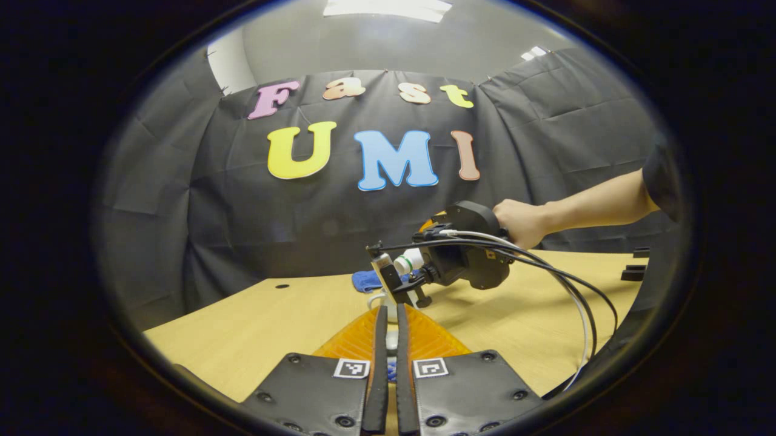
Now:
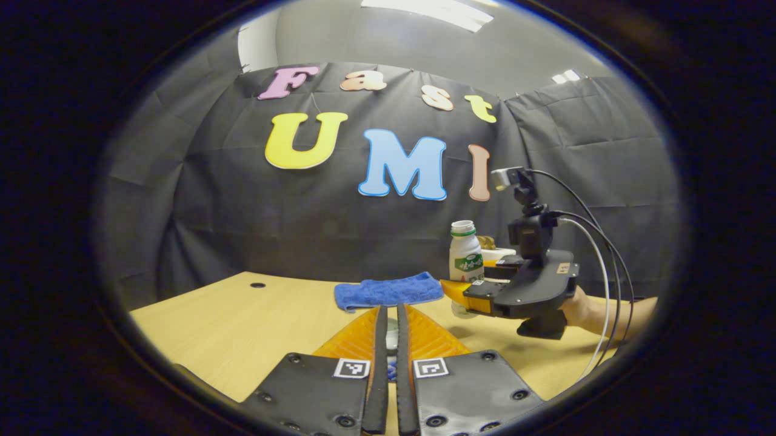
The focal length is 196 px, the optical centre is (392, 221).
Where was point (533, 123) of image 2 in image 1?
[509, 102]
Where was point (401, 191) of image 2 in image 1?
[397, 182]
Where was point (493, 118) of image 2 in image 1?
[470, 104]
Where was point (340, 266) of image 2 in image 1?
[354, 257]
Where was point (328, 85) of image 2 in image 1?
[311, 97]
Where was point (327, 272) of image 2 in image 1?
[342, 265]
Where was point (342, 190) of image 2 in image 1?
[344, 190]
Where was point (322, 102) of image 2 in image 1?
[310, 114]
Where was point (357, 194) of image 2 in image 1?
[358, 191]
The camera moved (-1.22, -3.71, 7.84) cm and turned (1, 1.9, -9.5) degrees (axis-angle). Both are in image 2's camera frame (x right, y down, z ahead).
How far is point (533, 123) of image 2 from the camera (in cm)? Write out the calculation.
Match in image 1: (509, 102)
Lens distortion: too large to triangulate
Depth ≈ 81.5 cm
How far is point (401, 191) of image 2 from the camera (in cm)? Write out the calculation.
Match in image 1: (397, 182)
Lens distortion: small
Without the rotation = (397, 182) rotated by (-1, -1.9, 9.5) degrees = (397, 186)
Parallax in y = 186 - 191 = -5 px, too small to triangulate
Depth ≈ 74.9 cm
